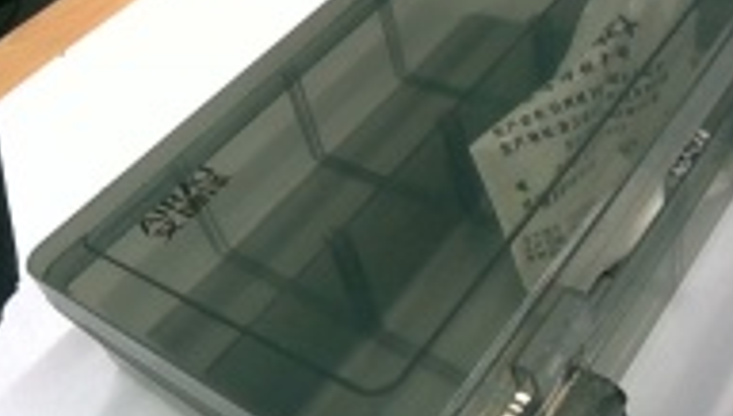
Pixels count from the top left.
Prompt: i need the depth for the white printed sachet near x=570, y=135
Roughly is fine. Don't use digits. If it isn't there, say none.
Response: Nine inches

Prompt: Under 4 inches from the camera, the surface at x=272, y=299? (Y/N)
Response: N

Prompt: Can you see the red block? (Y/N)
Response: N

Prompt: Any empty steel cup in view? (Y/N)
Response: N

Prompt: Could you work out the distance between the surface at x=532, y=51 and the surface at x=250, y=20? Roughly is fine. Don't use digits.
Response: Seven inches

